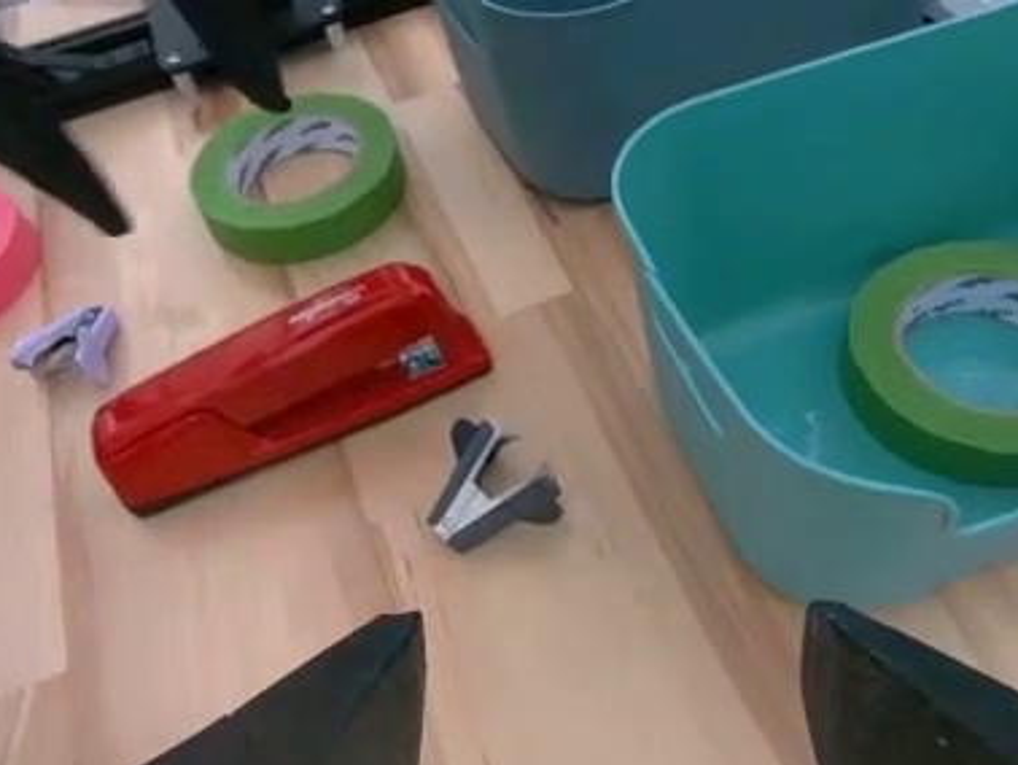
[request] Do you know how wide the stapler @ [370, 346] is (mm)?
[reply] Around 60 mm
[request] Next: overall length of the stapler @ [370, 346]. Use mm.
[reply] Around 170 mm
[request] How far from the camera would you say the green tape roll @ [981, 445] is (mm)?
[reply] Around 345 mm
